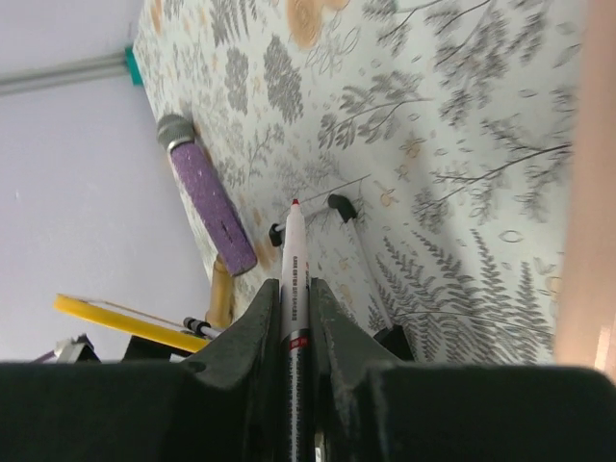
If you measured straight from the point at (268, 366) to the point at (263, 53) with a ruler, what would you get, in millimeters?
Just about 299 mm.
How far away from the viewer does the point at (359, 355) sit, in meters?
Roughly 0.080 m from the viewpoint.
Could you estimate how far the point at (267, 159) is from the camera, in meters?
The point at (267, 159) sits about 0.385 m away.
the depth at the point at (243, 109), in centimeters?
39.2 cm or so.
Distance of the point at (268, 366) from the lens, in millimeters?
Somewhere near 73 mm.
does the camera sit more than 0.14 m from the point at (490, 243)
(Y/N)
Y.
